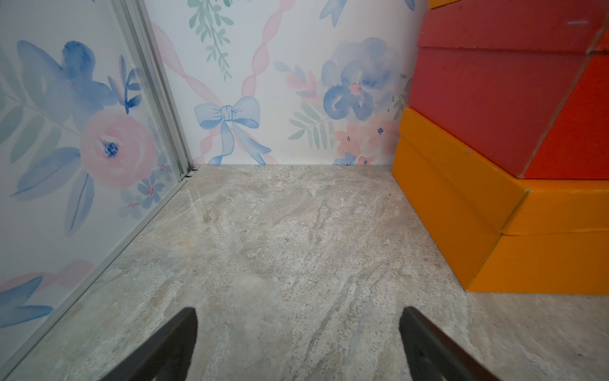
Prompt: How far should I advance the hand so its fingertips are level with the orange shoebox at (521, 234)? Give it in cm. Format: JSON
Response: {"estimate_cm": 8.0}

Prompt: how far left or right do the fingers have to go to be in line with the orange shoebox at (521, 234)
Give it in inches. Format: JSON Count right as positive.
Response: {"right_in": 7.2}

